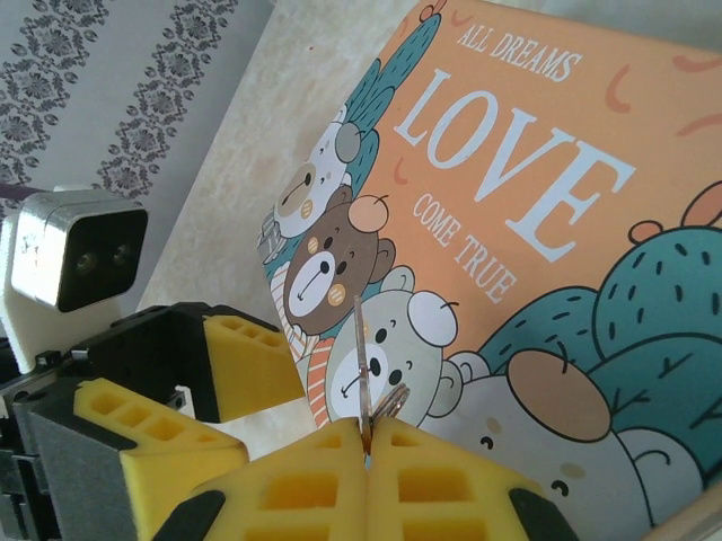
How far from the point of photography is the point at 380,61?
0.174 m

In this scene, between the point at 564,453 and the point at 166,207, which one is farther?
the point at 166,207

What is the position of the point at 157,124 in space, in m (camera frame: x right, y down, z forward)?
(-0.293, -0.217, 0.634)

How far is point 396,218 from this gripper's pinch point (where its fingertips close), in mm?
68

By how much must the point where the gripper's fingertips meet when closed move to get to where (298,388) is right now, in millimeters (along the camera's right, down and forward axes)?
(-31, 20, 122)

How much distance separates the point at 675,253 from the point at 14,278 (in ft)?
0.691

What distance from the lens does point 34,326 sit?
181 mm

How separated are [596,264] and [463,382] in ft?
0.122

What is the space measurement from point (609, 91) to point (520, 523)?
0.088 meters

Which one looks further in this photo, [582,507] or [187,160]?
[187,160]

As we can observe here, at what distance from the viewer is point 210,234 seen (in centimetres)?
48.3

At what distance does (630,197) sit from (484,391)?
4.8cm

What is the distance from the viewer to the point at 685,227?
0.249 ft

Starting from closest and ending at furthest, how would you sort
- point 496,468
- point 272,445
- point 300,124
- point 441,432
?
point 496,468 < point 441,432 < point 272,445 < point 300,124

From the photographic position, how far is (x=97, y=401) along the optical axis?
0.152 metres

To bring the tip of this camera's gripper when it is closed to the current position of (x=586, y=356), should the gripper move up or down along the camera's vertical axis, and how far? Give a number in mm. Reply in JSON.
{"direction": "up", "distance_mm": 20}

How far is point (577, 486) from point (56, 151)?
2.281 feet

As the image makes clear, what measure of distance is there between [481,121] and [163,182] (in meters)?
0.634

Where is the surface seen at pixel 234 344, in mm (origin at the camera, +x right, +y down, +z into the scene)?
(-63, 34, 218)

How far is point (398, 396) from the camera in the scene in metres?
0.107

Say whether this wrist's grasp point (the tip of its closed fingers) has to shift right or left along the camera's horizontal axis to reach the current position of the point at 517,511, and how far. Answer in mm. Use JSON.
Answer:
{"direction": "right", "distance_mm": 20}

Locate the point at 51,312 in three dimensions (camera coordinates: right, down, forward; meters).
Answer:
(-0.131, 0.016, 0.186)

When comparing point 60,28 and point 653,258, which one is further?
point 60,28

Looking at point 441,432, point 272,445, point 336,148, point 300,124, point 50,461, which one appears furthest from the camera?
point 300,124

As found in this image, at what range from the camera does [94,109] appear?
589 mm

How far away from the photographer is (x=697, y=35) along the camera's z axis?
0.161 meters

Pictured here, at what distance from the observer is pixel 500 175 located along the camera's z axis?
110mm
